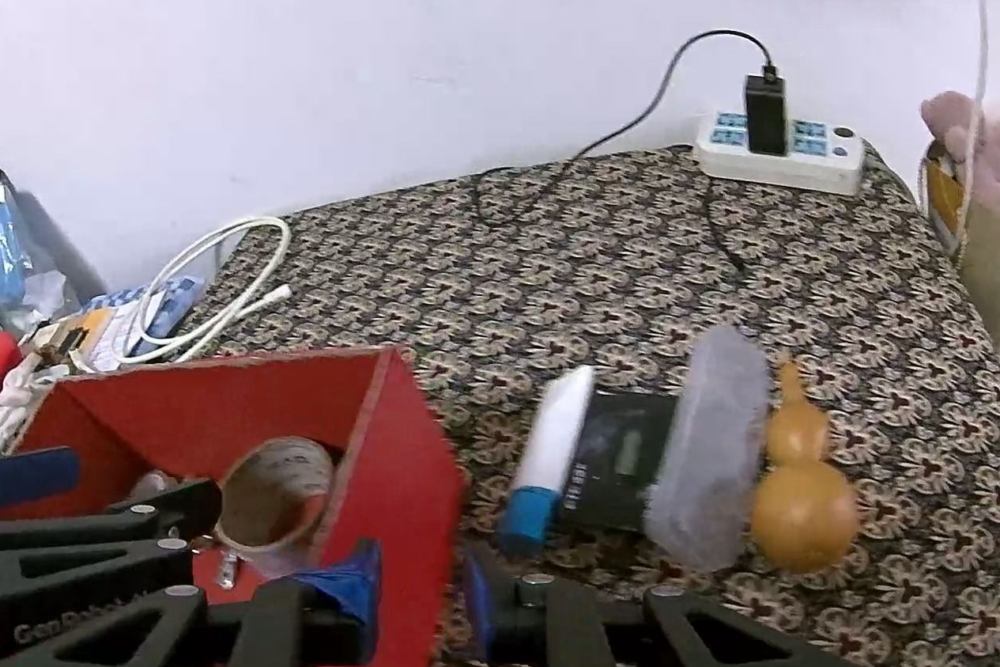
Rotate the picture so its right edge becomes the top. Is the blue cap seen at (529, 517) now above or below the gourd seen at (805, 509)?
[A] above
[B] below
[B]
To avoid crossing, the arm entering from the image's left edge should take which object, the blue cap seen at (529, 517) or the gourd seen at (805, 509)?
[A] the blue cap
[B] the gourd
[A]
